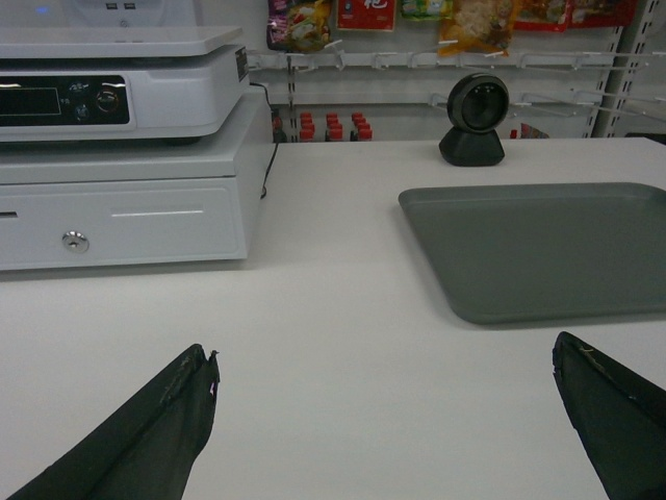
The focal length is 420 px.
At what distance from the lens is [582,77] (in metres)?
1.199

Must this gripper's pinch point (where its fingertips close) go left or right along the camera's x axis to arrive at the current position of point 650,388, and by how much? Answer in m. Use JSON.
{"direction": "right", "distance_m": 0.051}

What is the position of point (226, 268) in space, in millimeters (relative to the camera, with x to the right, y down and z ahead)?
(-111, 10, 413)

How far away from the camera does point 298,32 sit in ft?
3.531

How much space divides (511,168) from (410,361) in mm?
486

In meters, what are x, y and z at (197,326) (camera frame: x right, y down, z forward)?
(-0.115, 0.055, 0.338)

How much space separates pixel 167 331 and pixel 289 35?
0.985 m

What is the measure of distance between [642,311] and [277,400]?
12.01 inches

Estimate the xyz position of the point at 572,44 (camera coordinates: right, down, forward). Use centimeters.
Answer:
(64.6, -59.3, 115.0)

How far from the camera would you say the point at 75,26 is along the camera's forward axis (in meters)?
0.611

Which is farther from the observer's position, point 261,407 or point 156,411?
point 261,407

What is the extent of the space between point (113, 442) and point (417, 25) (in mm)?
1258

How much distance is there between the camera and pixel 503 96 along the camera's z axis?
0.643m

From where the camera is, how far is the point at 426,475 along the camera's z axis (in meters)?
0.228

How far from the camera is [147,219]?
37.0 cm

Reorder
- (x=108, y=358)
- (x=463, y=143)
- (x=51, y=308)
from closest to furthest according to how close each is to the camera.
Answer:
(x=108, y=358)
(x=51, y=308)
(x=463, y=143)

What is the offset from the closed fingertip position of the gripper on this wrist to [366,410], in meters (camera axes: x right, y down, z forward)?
(0.009, 0.075, 0.166)

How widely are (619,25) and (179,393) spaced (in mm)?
1427

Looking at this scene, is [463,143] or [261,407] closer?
[261,407]

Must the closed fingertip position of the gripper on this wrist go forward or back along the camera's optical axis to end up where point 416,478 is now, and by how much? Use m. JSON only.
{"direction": "forward", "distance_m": 0.127}

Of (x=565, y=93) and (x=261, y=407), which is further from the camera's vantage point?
(x=565, y=93)

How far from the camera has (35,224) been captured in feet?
1.185

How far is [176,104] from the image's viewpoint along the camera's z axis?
0.335 metres

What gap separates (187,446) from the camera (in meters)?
0.088

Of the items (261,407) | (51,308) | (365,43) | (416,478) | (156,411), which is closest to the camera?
(156,411)

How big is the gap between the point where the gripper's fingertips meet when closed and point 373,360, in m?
0.211

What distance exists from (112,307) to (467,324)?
0.298m
